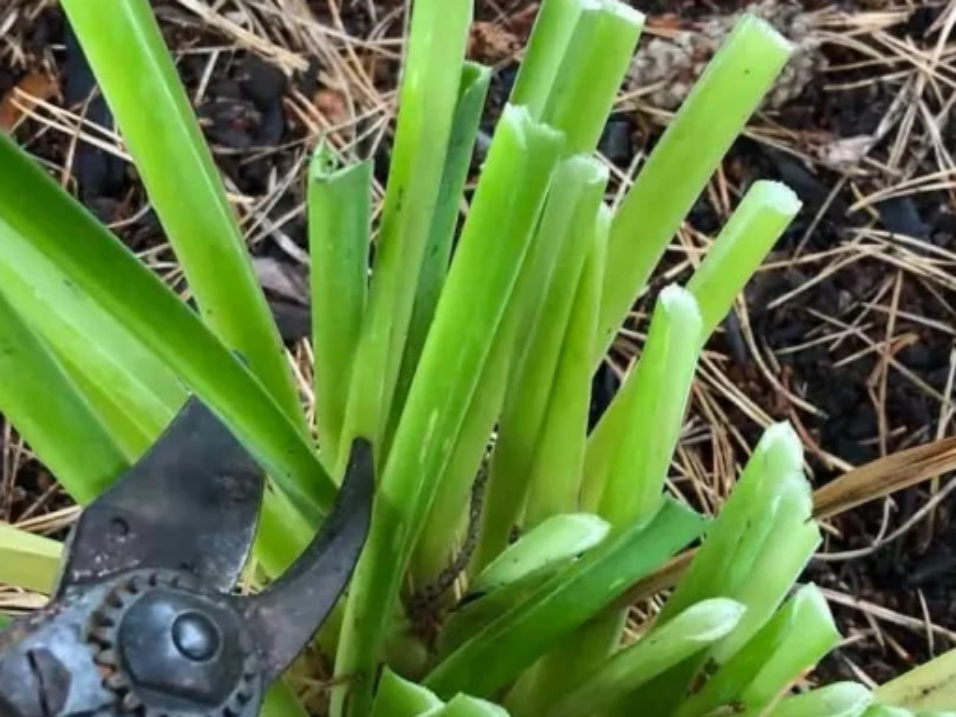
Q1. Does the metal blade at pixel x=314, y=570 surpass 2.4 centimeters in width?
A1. No.

